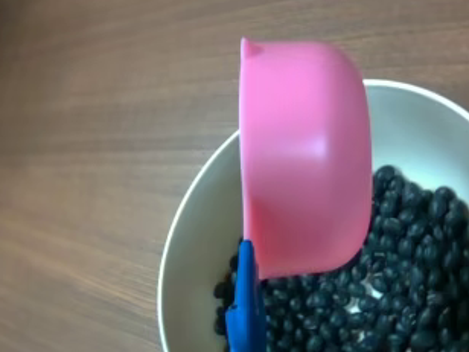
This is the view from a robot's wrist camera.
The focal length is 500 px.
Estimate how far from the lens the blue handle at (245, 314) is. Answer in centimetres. 9.2 cm
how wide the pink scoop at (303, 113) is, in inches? 1.4 in
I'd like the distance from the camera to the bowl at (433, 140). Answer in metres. 0.220 m
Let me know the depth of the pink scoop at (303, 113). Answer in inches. 4.9 in
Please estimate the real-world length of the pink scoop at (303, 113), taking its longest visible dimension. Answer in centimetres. 6.4 cm
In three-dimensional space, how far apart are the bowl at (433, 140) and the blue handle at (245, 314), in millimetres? 162 mm
